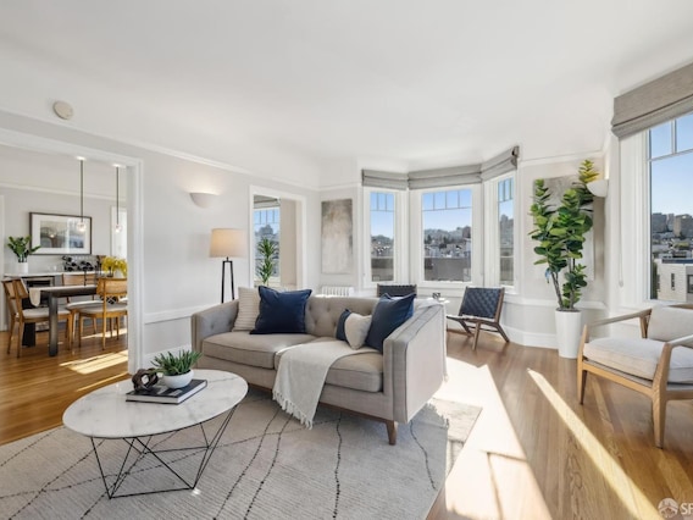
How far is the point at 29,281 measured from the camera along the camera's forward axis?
19.1ft

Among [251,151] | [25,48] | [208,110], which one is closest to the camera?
[25,48]

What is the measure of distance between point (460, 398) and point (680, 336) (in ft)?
5.31

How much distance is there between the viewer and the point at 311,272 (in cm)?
576

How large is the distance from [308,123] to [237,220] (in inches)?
58.3

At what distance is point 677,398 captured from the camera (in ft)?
7.13

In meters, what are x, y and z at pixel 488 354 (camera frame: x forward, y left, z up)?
(4.21, -1.64, -1.09)

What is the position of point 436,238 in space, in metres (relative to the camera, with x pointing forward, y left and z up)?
(5.79, -1.42, 0.34)

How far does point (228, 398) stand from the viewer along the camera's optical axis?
6.33ft

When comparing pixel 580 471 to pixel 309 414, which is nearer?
pixel 580 471

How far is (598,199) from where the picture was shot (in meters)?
4.19

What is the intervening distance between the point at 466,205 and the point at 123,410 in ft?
16.6

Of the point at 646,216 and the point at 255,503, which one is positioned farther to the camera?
the point at 646,216

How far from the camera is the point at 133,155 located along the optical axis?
3558 mm

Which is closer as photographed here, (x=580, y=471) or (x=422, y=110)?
(x=580, y=471)

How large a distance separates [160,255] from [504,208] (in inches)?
173

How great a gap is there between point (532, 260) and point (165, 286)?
14.1 ft

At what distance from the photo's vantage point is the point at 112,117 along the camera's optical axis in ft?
11.1

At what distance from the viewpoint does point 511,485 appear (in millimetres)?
1832

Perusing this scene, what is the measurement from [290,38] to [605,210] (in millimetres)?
3701

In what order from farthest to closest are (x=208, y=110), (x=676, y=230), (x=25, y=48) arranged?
(x=208, y=110)
(x=676, y=230)
(x=25, y=48)

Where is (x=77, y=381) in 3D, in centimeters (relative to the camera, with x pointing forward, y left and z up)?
(340, 248, -112)

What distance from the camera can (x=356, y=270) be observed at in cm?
560
